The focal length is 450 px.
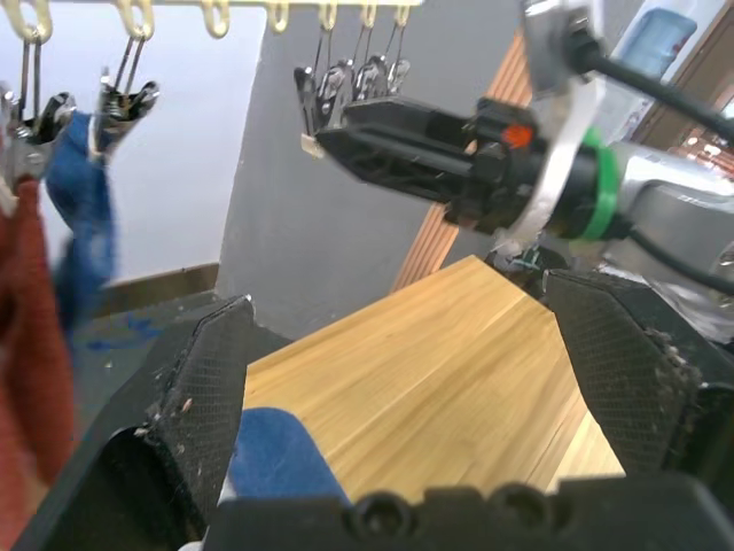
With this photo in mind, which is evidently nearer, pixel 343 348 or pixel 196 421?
pixel 196 421

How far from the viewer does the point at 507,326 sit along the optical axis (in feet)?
1.927

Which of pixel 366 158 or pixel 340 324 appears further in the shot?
pixel 340 324

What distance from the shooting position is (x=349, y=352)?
0.447 m

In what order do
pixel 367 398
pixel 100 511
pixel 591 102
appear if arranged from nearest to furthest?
pixel 100 511, pixel 591 102, pixel 367 398

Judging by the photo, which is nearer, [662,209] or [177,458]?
[177,458]

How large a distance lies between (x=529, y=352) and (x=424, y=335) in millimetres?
150

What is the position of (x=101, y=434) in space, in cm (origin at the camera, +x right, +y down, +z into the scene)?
(-3.6, 2.2, 6.0)

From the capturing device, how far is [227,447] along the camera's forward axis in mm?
83

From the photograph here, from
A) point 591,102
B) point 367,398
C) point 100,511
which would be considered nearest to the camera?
point 100,511

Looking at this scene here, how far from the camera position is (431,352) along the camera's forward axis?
49.0cm

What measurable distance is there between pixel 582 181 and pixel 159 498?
19.9 centimetres

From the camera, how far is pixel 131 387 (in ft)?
0.220

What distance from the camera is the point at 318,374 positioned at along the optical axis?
0.413 metres

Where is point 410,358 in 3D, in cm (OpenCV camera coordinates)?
(4.5, 9.0, 47.2)

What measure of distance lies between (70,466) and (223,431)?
2.7 centimetres

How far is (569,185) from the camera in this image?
0.199 meters

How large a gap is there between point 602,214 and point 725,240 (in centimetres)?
5.5

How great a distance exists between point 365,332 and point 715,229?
330 mm

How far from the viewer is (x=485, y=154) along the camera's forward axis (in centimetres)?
19.5

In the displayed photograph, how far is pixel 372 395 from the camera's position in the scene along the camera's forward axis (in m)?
0.418

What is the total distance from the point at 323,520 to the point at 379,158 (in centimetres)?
16.8

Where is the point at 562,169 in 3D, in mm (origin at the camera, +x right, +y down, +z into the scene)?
(84, -44, 193)
